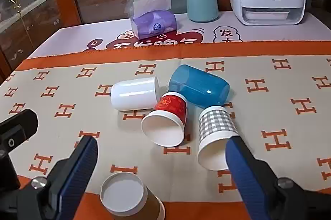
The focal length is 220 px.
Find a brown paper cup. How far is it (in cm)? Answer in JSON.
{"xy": [134, 203], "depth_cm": 21.1}
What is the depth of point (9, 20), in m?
1.330
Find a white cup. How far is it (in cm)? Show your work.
Pixel: (134, 94)
Edges: (110, 97), (160, 92)
Apparent size = sqrt((160 - 110)**2 + (97 - 92)**2) = 50 px
Physical size ~ 9.8 cm
Distance = focal length * physical size / apparent size = 220 * 9.8 / 50 = 43.1 cm
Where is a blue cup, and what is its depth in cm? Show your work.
Pixel: (198, 86)
Edges: (192, 104), (205, 72)
Apparent size = sqrt((205 - 192)**2 + (104 - 72)**2) = 35 px
Physical size ~ 6.5 cm
Distance = focal length * physical size / apparent size = 220 * 6.5 / 35 = 40.9 cm
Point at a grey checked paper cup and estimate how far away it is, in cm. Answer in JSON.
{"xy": [214, 138], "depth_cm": 28.0}
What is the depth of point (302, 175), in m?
0.266
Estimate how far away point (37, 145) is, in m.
0.394
